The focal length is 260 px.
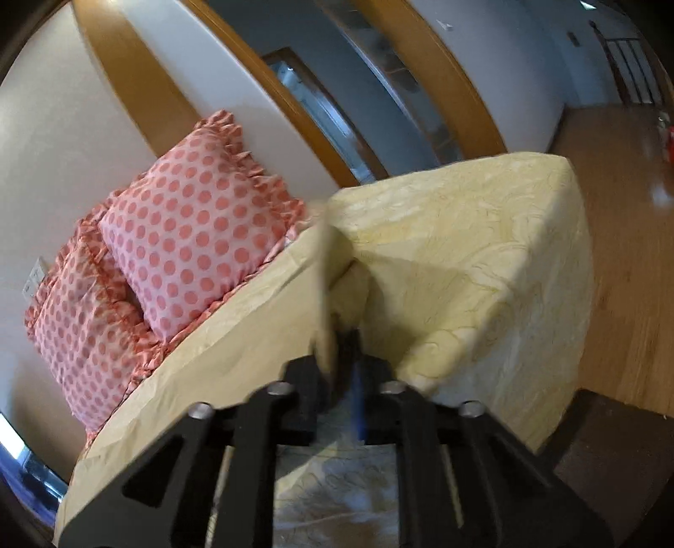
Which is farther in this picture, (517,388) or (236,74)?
(236,74)

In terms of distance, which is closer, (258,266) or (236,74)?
(258,266)

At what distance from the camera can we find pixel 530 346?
0.094 metres

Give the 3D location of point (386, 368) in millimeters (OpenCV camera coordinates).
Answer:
(18, 34, 90)

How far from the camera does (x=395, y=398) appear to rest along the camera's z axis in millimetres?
73

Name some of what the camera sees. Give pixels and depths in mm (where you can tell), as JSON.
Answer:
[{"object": "pants", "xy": [236, 350]}, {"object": "pant leg", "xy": [324, 287]}, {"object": "yellow bedspread", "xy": [476, 253], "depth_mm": 130}]

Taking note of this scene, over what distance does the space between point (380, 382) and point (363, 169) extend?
123.57 inches

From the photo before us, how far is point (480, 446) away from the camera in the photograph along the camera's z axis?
50 mm

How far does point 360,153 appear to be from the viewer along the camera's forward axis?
9.049 feet

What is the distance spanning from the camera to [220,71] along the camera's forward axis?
1.748 ft

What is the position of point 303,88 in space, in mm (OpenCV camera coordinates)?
(-390, -2232, 2476)

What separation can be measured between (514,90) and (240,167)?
1756mm

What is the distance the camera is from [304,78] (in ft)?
7.656

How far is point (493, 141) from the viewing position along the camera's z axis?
1.109m

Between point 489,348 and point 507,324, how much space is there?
0.015m

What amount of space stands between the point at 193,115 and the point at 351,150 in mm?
2603

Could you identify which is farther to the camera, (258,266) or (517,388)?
(258,266)

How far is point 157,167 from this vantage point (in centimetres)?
44.2
